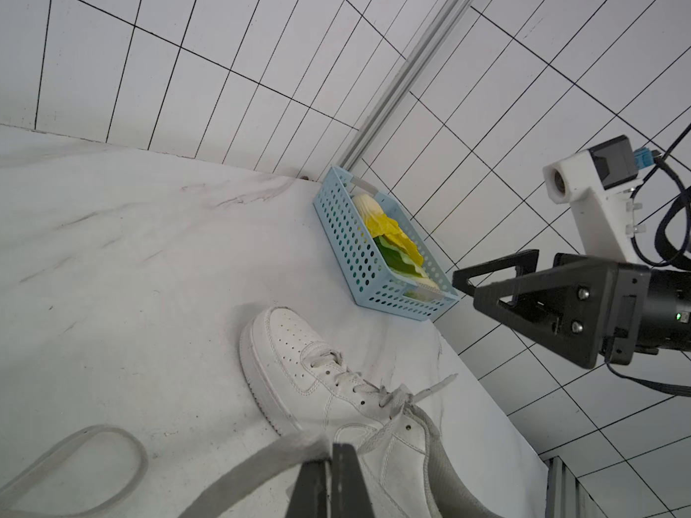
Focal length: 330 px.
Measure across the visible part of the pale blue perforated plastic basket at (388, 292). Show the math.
Physical span ≈ 30.6 cm
Opposite edges: (326, 176), (421, 320)
Span in pixels = sqrt((421 - 326)^2 + (320 - 176)^2) = 173 px
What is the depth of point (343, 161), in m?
0.781
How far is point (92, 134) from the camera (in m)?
0.421
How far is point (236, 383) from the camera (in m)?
0.316
